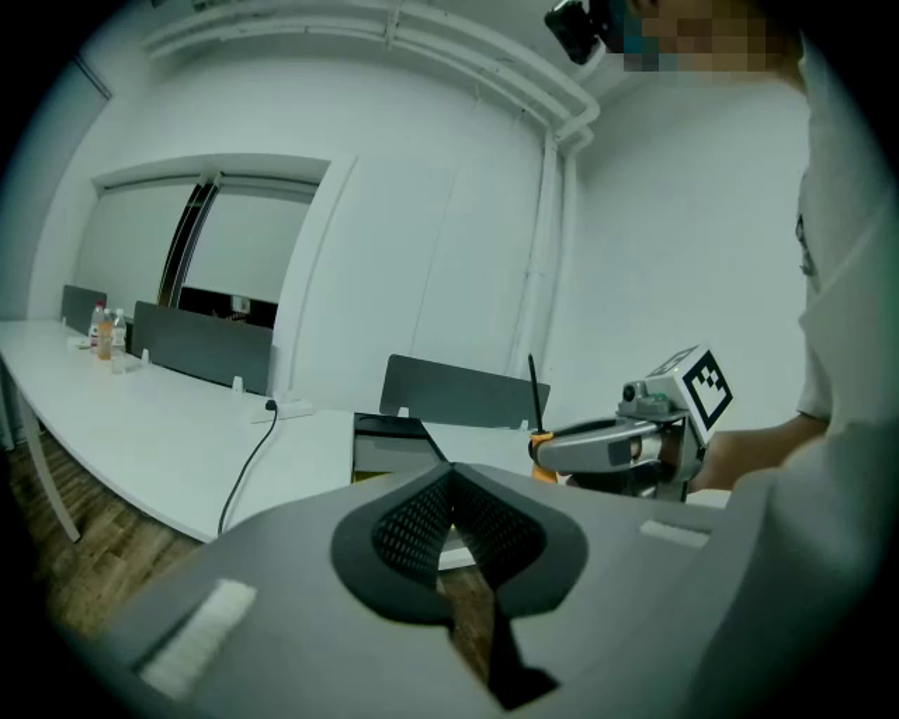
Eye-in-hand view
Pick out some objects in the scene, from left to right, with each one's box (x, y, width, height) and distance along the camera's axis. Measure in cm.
- white power strip: [250, 400, 66, 24]; 57.4 cm
- gray desk divider: [379, 355, 172, 73]; 83.1 cm

